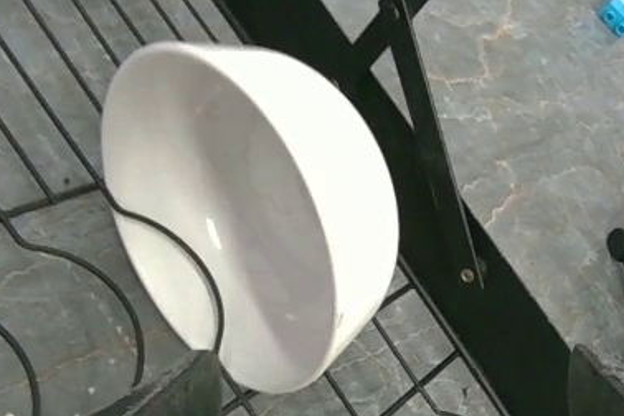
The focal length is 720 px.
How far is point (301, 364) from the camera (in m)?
0.222
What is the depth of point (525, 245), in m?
0.420
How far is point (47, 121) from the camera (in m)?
0.273
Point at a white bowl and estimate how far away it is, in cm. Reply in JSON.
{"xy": [238, 144], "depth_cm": 24.0}
